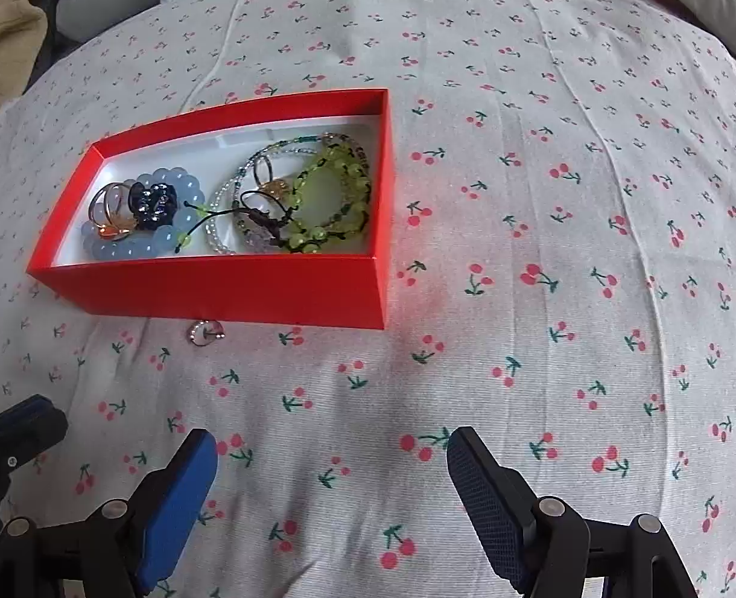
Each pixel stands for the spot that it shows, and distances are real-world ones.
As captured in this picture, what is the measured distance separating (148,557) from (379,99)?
0.180m

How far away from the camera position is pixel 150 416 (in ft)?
0.484

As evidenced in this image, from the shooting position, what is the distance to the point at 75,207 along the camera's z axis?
0.160 m

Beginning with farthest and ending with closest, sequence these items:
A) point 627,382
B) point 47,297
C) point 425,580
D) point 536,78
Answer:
1. point 536,78
2. point 47,297
3. point 627,382
4. point 425,580

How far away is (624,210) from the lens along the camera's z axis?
169 mm

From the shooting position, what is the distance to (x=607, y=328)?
141 millimetres

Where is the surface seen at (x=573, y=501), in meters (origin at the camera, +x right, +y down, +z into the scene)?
(0.083, 0.075, 0.113)

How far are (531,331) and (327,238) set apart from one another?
9.1 cm

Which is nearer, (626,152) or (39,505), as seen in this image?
(39,505)

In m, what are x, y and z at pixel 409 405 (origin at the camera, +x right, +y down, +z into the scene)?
(0.016, 0.040, 0.137)

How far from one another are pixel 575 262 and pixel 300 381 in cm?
13.8

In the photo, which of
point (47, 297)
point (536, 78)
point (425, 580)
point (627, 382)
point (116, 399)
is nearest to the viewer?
point (425, 580)

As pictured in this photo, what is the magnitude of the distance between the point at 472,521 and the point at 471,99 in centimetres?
22.5

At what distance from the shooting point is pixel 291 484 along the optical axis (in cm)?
13.0

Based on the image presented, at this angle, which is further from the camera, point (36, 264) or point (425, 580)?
point (36, 264)

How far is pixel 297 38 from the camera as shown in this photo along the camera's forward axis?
26.5 centimetres

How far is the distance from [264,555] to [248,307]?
0.334 ft

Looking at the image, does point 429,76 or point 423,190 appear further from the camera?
point 429,76

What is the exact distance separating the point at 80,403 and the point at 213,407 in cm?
8.9

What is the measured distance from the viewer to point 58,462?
0.135 metres

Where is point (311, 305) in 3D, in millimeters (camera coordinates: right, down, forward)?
(-21, 2, 141)

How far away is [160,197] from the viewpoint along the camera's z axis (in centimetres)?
14.6

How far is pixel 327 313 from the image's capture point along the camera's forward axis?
0.146 m
